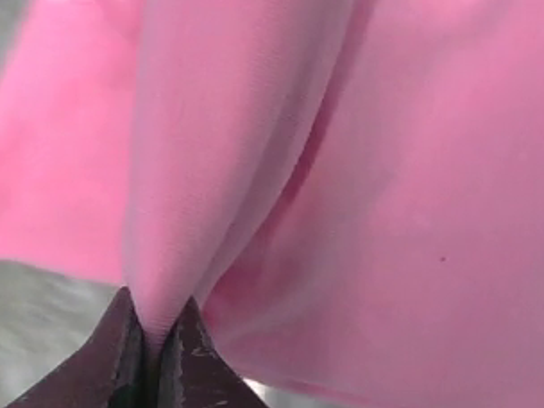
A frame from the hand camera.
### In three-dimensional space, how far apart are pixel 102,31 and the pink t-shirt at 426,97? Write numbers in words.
Twelve centimetres

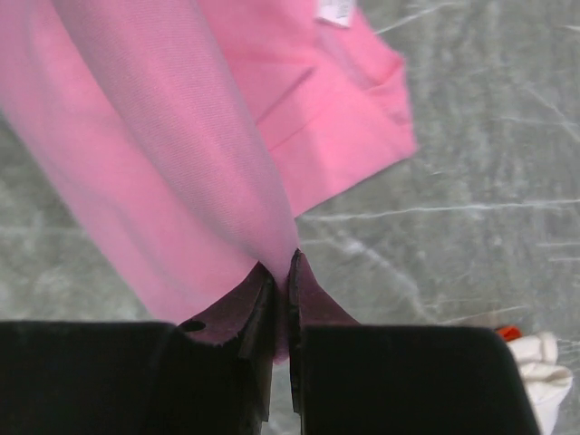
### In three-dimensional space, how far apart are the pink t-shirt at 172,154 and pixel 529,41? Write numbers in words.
Thirty centimetres

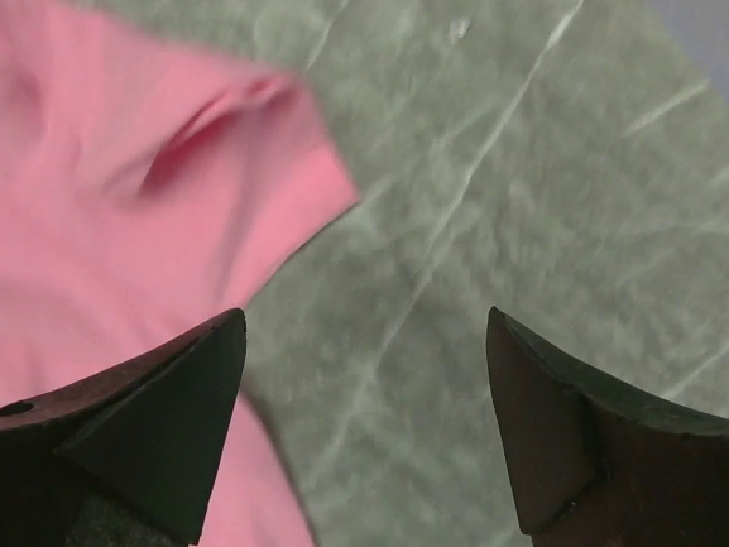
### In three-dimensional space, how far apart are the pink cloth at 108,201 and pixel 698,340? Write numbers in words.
Thirty-three centimetres

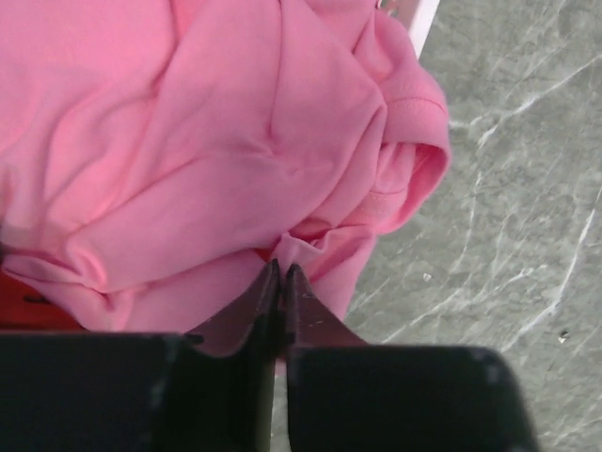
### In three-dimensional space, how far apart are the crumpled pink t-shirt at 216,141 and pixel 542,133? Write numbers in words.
Twenty-seven centimetres

